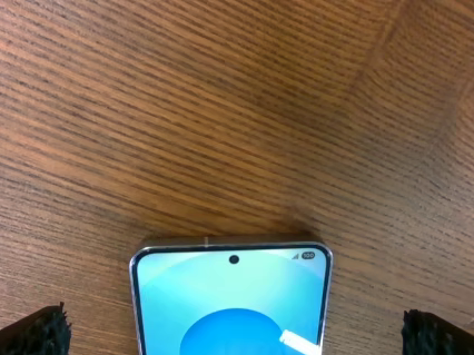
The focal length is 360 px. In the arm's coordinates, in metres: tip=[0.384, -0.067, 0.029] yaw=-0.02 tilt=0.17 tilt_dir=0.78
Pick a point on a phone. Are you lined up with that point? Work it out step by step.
Phone: at (228, 293)
Spot straight below the gripper: (229, 270)
Gap right in the picture ≈ 0.000 m
Gap up in the picture ≈ -0.009 m
Picture right, in the arm's axes = (cos(yaw), sin(yaw)) = (cos(-0.02), sin(-0.02)) = (1.000, -0.020)
Picture up, in the arm's axes = (-sin(yaw), cos(yaw)) = (0.020, 1.000)
Move = gap right * picture right + gap up * picture up = 0.000 * (1.000, -0.020) + (-0.009) * (0.020, 1.000) = (0.000, -0.009) m
Target = tip + move = (0.384, -0.067) + (0.000, -0.009) = (0.384, -0.076) m
Length of the move = sqrt(0.000^2 + (-0.009)^2) = 0.009 m
Lined up (within 0.02 m)? 0.009 < 0.02, so yes
